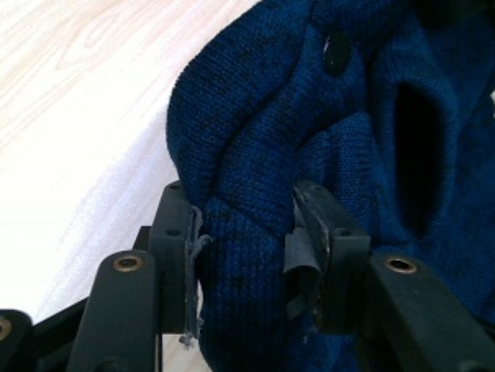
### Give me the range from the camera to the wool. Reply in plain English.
About 3.4 inches.

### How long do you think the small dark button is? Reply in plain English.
About 0.5 inches, I think.

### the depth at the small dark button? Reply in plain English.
Depth: 3.8 inches.

